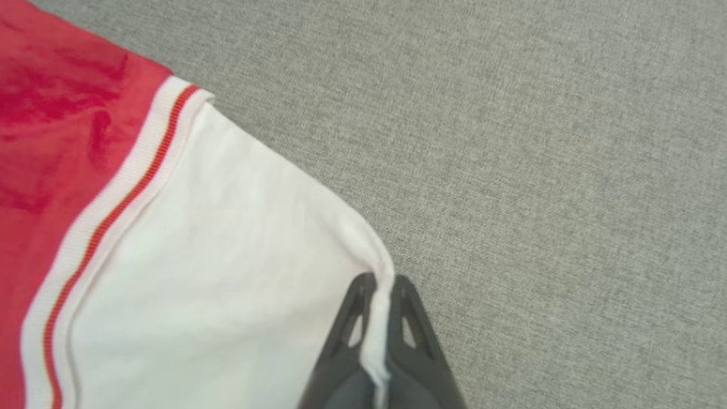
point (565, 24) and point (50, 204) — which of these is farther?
point (565, 24)

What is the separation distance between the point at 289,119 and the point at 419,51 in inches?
2.46

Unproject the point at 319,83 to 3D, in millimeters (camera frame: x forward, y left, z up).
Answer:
(190, 18, 48)

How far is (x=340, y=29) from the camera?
19.9cm

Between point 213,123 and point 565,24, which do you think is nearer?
point 213,123

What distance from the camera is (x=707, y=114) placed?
0.645 feet

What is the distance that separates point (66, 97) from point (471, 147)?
0.152 m

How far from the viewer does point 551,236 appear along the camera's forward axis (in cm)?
17.4

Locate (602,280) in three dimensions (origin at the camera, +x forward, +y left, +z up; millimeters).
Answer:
(169, -89, -28)

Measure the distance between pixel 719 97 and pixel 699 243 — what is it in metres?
0.070

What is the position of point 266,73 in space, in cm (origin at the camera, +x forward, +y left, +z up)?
(19.0, 3.9, 5.2)

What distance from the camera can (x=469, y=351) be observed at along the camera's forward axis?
6.23 inches

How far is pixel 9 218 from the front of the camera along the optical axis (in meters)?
0.154

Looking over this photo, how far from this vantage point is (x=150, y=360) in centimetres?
13.8

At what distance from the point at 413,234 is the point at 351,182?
3.1 centimetres

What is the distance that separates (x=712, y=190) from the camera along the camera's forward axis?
0.606 feet

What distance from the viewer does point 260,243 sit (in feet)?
0.481

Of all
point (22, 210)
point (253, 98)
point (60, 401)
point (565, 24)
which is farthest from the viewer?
point (565, 24)

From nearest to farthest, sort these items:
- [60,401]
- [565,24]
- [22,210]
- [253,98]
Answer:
[60,401] < [22,210] < [253,98] < [565,24]

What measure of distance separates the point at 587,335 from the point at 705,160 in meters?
0.093

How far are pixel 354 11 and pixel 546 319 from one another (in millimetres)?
148

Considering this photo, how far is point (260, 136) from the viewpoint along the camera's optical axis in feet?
0.593
